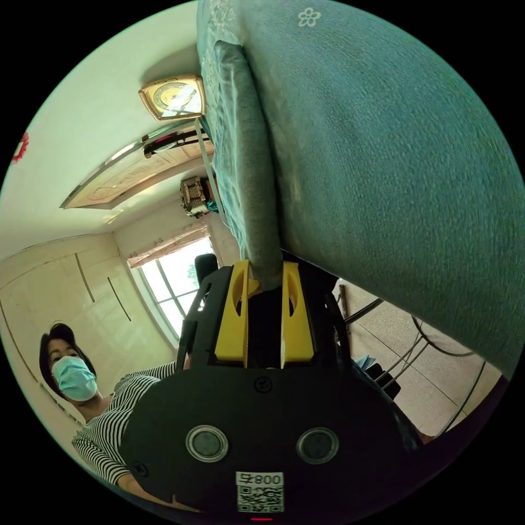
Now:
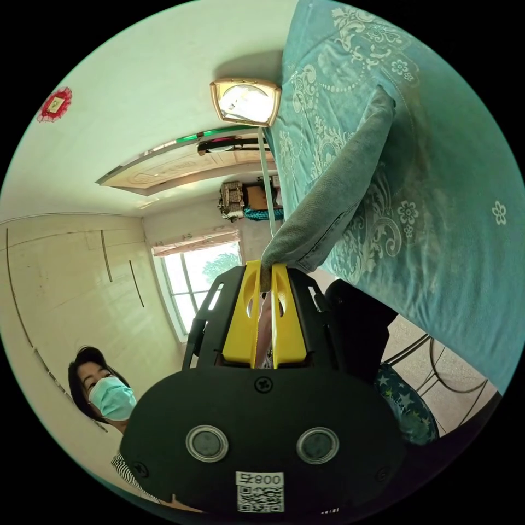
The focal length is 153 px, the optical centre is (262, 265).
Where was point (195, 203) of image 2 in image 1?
[160, 206]
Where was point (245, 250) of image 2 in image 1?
[217, 244]
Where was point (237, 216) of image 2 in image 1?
[202, 212]
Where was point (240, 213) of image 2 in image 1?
[204, 208]
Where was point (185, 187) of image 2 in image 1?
[146, 192]
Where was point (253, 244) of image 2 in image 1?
[224, 237]
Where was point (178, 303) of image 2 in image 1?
[164, 310]
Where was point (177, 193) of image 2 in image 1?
[140, 201]
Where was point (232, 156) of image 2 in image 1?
[182, 152]
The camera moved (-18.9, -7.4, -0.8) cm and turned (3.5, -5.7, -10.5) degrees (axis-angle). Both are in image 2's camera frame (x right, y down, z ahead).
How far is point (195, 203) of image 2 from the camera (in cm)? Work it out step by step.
In image 1: (160, 206)
Lens distortion: too large to triangulate
Estimated depth ≈ 307.7 cm
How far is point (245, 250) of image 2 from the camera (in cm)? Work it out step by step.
In image 1: (217, 244)
Lens distortion: small
Corrected for the turn = (217, 244) rotated by (-3.5, 5.7, 10.5) degrees = (237, 248)
Shift in x = 237 - 245 = -8 px, too small to triangulate
Estimated depth ≈ 343.0 cm
